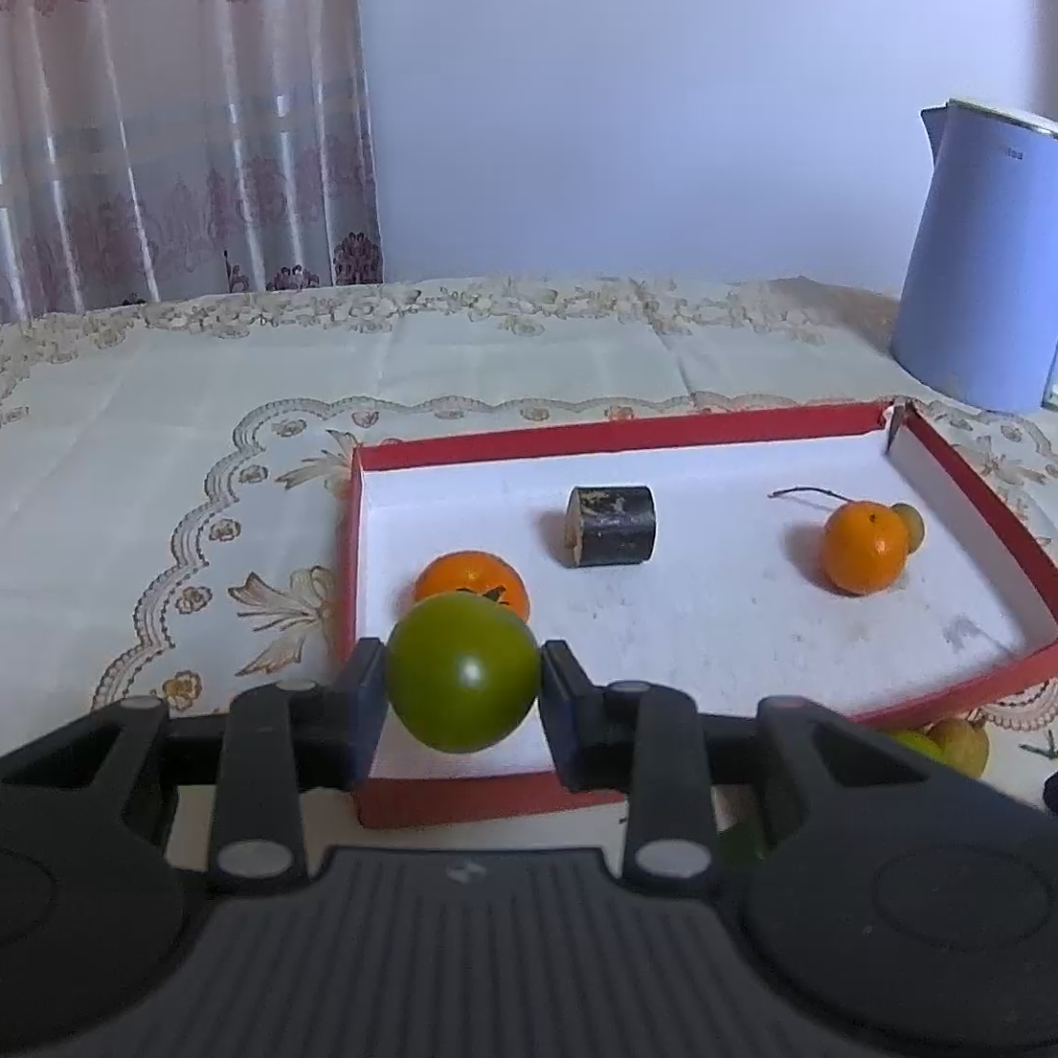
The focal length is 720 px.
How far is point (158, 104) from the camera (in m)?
0.831
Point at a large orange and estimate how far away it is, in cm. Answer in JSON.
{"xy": [866, 546], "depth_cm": 27.3}
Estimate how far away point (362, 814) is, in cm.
20.5
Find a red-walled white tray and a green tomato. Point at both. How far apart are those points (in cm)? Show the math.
Red-walled white tray: pixel (733, 616), depth ≈ 28.4 cm
Green tomato: pixel (462, 659), depth ≈ 13.2 cm
Difference in the image plane ≈ 11.7 cm
Depth difference = 28.4 - 13.2 = 15.2 cm
Distance = √(difference in the image plane² + depth difference²) = √(11.7² + 15.2²) = 19.2 cm
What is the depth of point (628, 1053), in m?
0.037
